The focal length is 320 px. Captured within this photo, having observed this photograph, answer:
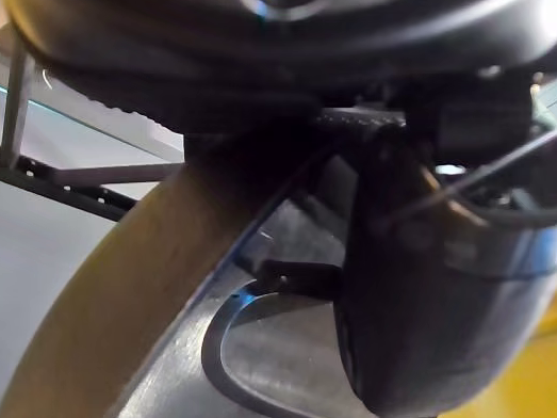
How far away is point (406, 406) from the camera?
72 millimetres

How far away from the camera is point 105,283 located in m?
0.061

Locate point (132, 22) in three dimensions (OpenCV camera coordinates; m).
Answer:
(-0.020, -0.025, 0.043)

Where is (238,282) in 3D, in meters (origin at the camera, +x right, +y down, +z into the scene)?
(-0.010, 0.018, 0.078)

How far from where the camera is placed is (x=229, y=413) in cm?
9.8

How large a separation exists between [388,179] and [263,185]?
0.077 feet

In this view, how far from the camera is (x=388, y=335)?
66 millimetres

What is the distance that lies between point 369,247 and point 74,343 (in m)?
0.058

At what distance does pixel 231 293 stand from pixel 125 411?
0.032m

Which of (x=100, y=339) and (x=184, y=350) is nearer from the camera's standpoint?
(x=100, y=339)

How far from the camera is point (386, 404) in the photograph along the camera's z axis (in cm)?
7.3

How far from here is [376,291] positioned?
0.065m

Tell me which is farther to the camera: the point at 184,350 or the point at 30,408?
the point at 184,350

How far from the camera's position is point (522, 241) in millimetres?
49

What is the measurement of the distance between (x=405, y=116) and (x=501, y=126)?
0.048ft

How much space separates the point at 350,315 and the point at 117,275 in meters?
0.051

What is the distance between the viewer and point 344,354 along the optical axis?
0.080 metres

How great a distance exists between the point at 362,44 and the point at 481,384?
0.229ft

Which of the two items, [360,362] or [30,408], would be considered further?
[360,362]

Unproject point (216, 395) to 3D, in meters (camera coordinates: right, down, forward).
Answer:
(-0.018, 0.054, 0.091)

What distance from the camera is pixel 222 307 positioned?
78mm
